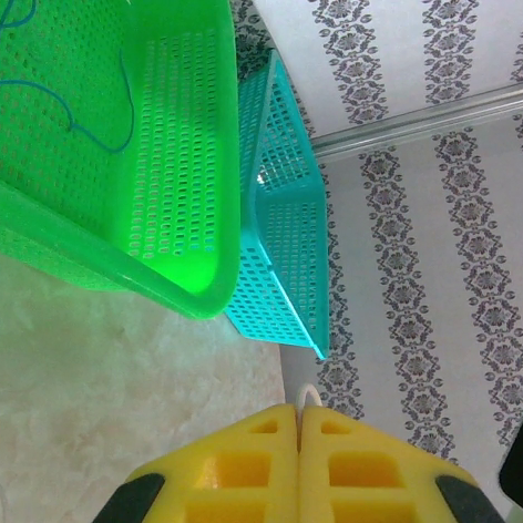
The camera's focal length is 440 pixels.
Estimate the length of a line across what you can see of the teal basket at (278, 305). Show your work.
Actual span ≈ 37.8 cm
Opposite edges: (277, 54), (277, 341)
Span in pixels = 341 − 54 = 287 px
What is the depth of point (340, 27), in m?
0.566
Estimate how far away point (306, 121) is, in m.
0.756
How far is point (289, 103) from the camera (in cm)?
63.4
